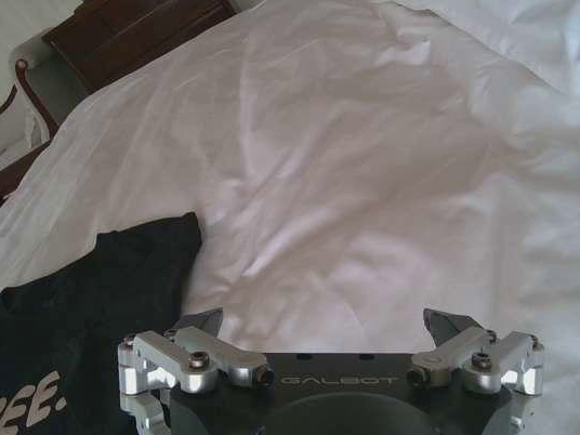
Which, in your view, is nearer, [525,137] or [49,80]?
[525,137]

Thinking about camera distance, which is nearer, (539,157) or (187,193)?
(539,157)

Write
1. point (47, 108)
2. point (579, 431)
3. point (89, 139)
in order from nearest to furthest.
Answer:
point (579, 431) < point (89, 139) < point (47, 108)

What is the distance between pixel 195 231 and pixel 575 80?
40.3 cm

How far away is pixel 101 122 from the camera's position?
1140 mm

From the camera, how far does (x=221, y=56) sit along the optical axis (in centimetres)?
103.7

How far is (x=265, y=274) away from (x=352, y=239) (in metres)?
0.098

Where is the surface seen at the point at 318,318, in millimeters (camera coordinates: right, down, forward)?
(22, 77, 321)

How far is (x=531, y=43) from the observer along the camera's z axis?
36.7 cm

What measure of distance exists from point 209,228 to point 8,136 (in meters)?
3.694

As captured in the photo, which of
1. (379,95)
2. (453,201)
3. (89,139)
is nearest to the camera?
(453,201)

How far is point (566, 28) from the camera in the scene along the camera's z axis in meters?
0.327

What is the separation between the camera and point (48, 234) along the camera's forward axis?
740 mm

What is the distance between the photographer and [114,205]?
2.275ft

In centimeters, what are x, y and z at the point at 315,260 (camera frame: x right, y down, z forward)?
(2.2, 3.7, 36.6)

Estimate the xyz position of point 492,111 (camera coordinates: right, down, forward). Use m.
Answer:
(0.198, -0.103, 0.405)

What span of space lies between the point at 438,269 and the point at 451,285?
16 millimetres

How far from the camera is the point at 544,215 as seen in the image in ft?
0.907

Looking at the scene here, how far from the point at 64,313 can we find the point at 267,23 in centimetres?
82.3

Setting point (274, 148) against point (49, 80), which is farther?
point (49, 80)

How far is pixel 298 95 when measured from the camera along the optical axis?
24.24 inches

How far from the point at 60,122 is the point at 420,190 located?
305.6 cm

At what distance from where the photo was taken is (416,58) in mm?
576
